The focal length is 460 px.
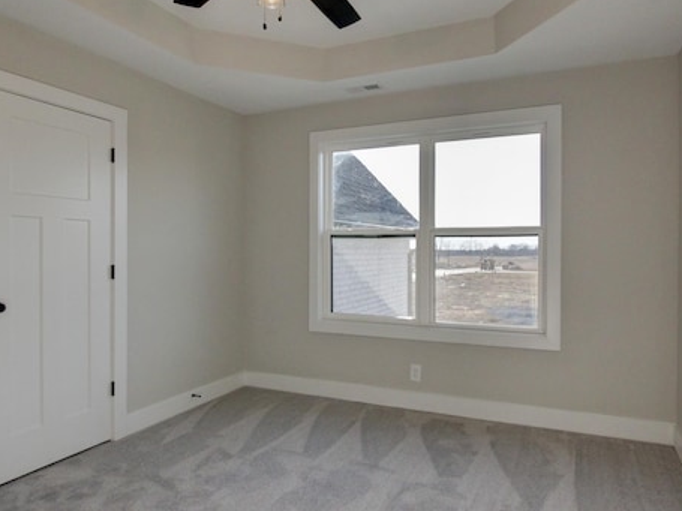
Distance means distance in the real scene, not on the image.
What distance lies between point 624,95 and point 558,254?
1138mm

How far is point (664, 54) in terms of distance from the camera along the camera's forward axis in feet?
9.00

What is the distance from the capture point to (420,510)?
90.1 inches

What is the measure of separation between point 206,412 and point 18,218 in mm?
1889

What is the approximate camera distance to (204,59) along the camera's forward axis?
3.11 meters

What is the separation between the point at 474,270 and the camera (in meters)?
3.46

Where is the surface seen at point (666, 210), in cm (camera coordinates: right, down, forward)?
(209, -29, 281)

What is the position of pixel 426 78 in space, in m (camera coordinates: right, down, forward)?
(0.63, -1.30, 3.26)

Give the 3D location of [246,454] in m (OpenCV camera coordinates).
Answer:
(-0.57, 1.22, 2.92)

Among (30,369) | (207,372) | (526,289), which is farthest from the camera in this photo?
(207,372)

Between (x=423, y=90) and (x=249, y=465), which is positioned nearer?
(x=249, y=465)

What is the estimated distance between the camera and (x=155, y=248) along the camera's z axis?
3.48 meters

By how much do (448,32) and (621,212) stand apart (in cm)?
165

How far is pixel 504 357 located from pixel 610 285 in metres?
0.88

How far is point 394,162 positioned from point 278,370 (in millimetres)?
2117

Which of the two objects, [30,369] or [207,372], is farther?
[207,372]

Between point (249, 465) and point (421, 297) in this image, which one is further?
point (421, 297)

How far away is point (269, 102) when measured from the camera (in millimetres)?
3896

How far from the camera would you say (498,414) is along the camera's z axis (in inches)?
131

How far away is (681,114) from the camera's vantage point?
106 inches

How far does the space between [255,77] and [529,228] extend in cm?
227

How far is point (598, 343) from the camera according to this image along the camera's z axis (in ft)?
9.94

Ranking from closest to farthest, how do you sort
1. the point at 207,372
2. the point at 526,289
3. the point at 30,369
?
the point at 30,369, the point at 526,289, the point at 207,372
